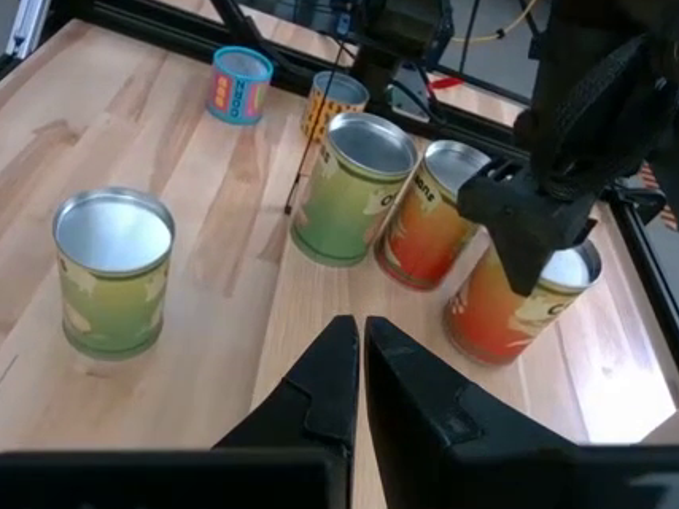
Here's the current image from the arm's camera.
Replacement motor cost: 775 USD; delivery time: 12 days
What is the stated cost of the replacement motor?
The stated cost of the replacement motor is 775 USD.
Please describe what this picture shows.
Several colorful cylindrical containers, some green and some orange, are on a wooden surface, with a black gripper in the foreground and other black robotic equipment nearby.
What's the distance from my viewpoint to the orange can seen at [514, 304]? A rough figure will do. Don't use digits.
Three hundred fifty-six millimetres.
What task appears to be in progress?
Robotic handling of cans
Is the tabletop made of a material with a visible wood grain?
Yes, the tabletop has a visible wood grain.
